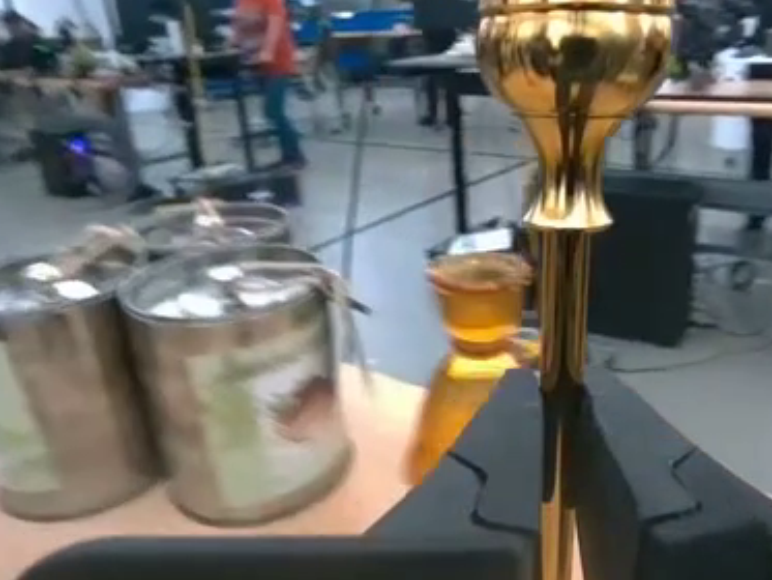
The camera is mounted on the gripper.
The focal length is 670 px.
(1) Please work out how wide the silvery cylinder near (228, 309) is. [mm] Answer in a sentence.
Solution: The true width of the silvery cylinder near (228, 309) is 69 mm.
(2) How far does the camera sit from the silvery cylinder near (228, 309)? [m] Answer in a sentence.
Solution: From the viewpoint of this photo, the silvery cylinder near (228, 309) is 0.236 m away.
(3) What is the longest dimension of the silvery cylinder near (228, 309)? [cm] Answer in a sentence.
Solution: Taking its longest dimension, the silvery cylinder near (228, 309) measures about 11.1 cm.
